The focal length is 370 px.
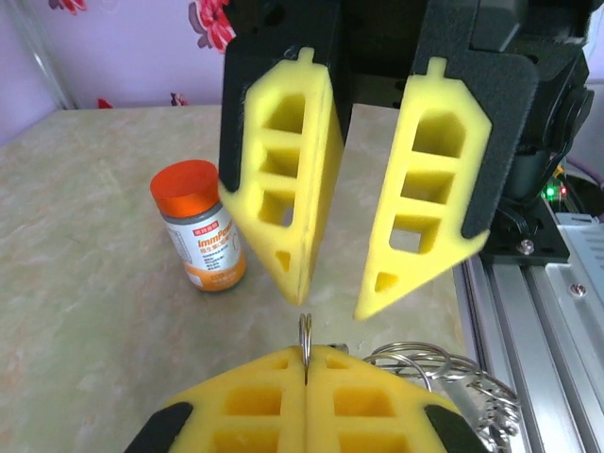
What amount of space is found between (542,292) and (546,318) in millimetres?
26

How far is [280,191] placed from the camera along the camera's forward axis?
0.313ft

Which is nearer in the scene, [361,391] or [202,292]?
[361,391]

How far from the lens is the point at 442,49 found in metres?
0.080

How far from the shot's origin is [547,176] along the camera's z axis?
33.8 cm

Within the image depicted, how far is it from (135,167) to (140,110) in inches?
8.74

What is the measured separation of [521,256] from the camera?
0.317m

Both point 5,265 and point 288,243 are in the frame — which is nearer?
point 288,243

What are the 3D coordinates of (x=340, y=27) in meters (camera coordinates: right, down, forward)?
(0.010, -0.050, 0.093)

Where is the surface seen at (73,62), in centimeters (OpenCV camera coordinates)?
(-45.3, -32.3, 72.6)

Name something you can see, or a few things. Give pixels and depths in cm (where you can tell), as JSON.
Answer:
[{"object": "orange cap", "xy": [185, 190], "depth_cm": 26.8}, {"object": "keyring", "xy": [305, 332]}]

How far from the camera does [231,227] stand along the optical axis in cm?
30.5

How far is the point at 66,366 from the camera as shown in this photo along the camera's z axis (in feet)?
0.950

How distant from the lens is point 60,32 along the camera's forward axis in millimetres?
689

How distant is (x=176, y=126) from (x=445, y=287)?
50.1 centimetres

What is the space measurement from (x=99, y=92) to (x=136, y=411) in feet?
2.351

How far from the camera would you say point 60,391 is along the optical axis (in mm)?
274

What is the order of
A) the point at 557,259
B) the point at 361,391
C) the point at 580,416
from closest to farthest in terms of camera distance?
the point at 361,391
the point at 580,416
the point at 557,259
